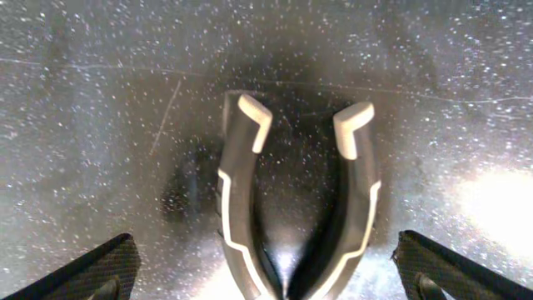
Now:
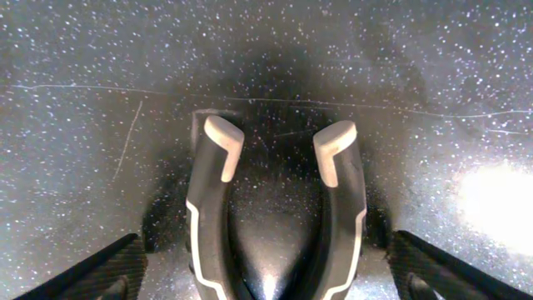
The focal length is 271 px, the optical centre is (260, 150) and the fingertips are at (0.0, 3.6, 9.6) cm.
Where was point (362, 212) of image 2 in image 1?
[377, 184]
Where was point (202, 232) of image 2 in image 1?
[233, 199]
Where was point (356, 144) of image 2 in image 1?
[372, 123]
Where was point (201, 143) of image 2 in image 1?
[235, 118]
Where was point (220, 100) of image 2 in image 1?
[250, 82]
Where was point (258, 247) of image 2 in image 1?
[279, 218]
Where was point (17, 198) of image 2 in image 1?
[65, 168]
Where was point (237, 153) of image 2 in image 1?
[267, 127]
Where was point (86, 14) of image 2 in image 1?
[135, 2]
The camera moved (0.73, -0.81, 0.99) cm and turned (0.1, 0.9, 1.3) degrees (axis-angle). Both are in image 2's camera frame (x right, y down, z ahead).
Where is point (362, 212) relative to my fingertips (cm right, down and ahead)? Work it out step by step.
Match in image 1: (377, 184)
Lens distortion: small
With the camera's turn undone = (377, 184) rotated by (-0.1, -0.9, -1.3) degrees = (373, 182)
Parallax in y = 182 - 212 = -30 px
Pixels from centre = 182 - 150 = 32 px
Depth = (focal length · move down - pixels from centre · move ahead) / parallax = (271 · (-0.81) - 32 · 0.99) / (-30) = (-219.51 - 31.68) / (-30) = -251.19 / (-30) = 8.4 cm
Right of the camera = (x - centre x) · depth / focal length = (362 - 260) · 8.4 / 271 = 3.2 cm
Down from the camera = (y - centre y) · depth / focal length = (212 - 150) · 8.4 / 271 = 1.9 cm
From the fingertips = (right, down, depth) - fingertips = (3.2, 1.9, 8.4) - (0.0, 3.6, 9.6) = (3.2, -1.7, -1.2) cm
Between the fingers? no
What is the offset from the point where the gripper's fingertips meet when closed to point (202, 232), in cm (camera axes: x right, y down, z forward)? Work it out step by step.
Match in image 1: (233, 199)
Lens distortion: small
With the camera's turn undone = (233, 199) rotated by (-0.1, -0.9, -1.3) degrees = (230, 200)
Parallax in y = 200 - 232 = -32 px
Pixels from centre = 200 - 150 = 50 px
Depth = (focal length · move down - pixels from centre · move ahead) / parallax = (271 · (-0.81) - 50 · 0.99) / (-32) = (-219.51 - 49.5) / (-32) = -269.01 / (-32) = 8.4 cm
Right of the camera = (x - centre x) · depth / focal length = (202 - 260) · 8.4 / 271 = -1.8 cm
Down from the camera = (y - centre y) · depth / focal length = (232 - 150) · 8.4 / 271 = 2.5 cm
From the fingertips = (right, down, depth) - fingertips = (-1.8, 2.5, 8.4) - (0.0, 3.6, 9.6) = (-1.8, -1.1, -1.2) cm
Between the fingers? maybe
